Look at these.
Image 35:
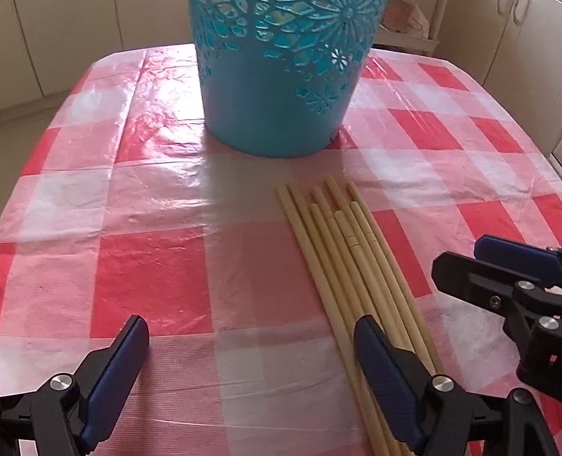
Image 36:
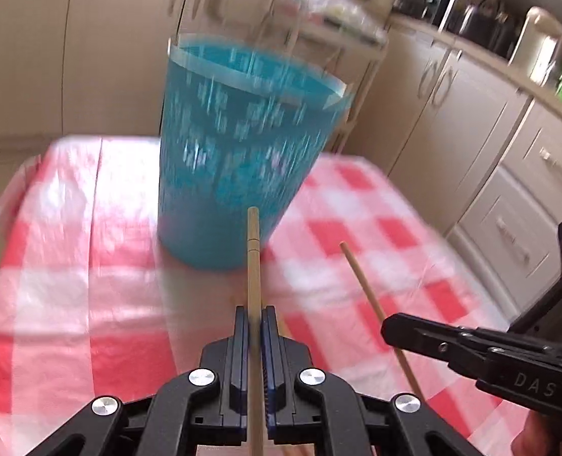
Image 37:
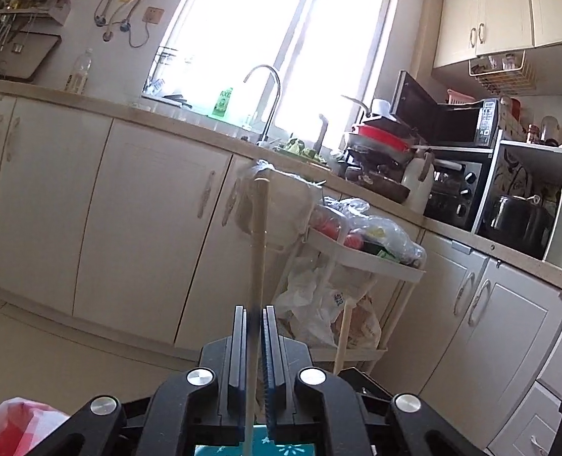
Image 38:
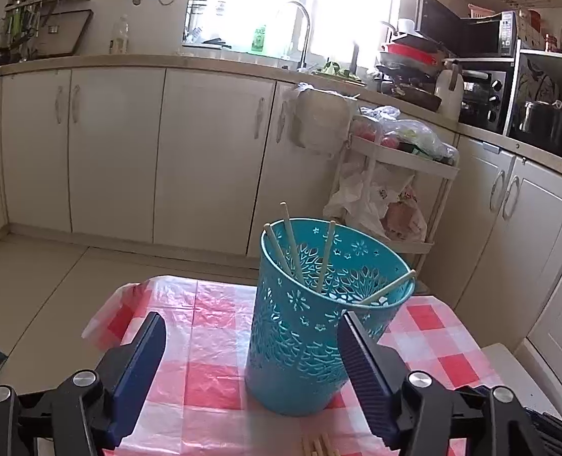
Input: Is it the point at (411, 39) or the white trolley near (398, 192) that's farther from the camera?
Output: The point at (411, 39)
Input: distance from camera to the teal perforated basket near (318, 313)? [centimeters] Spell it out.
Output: Twenty centimetres
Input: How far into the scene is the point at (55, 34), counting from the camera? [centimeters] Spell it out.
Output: One hundred one centimetres
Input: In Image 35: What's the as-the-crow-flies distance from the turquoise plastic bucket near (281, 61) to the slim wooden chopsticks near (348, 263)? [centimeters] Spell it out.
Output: Ten centimetres
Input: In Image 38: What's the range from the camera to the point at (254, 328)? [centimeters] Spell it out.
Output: Twenty-five centimetres
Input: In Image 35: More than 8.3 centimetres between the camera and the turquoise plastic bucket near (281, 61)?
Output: Yes
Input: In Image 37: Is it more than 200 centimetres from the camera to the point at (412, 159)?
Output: No
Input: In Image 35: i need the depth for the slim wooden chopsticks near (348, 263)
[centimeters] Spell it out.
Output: Fifteen centimetres
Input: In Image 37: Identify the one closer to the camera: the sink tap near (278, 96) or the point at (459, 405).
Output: The point at (459, 405)
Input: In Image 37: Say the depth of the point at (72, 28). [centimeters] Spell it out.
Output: One hundred one centimetres
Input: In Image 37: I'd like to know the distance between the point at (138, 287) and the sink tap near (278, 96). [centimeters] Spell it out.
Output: Ninety-four centimetres
